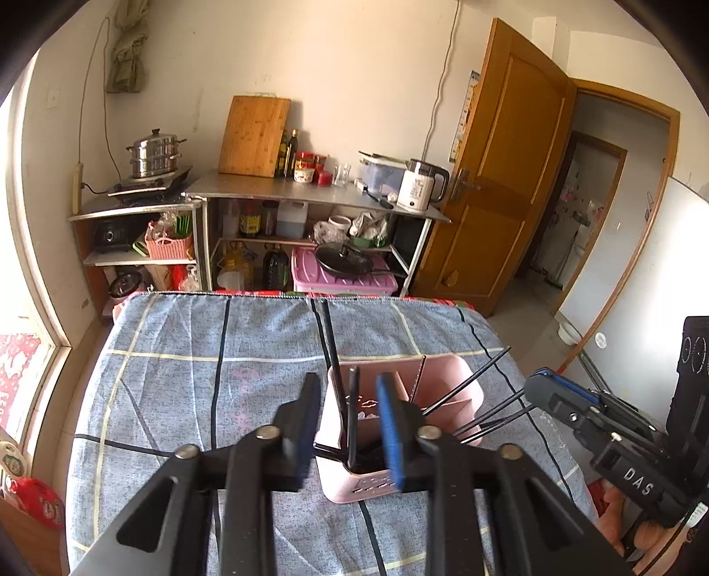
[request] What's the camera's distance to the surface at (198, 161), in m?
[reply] Close to 1.145 m.
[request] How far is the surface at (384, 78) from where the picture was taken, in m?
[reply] It's 1.075 m away.
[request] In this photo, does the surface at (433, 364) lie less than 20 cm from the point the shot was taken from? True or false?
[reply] False
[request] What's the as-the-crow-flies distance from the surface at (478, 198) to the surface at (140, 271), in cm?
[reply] It's about 189.6 cm.
